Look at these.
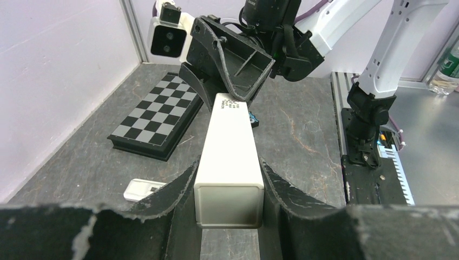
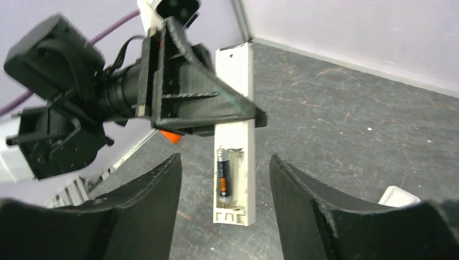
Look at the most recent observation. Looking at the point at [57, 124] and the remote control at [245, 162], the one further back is the point at [57, 124].
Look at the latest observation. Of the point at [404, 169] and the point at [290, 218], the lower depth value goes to the point at [290, 218].
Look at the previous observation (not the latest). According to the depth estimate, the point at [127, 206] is 19.0 inches from the camera.
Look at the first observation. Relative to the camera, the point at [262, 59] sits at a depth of 10.0 inches.
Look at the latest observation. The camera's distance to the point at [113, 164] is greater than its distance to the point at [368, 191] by 11.1 inches.
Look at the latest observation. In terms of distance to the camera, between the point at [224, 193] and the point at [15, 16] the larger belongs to the point at [15, 16].
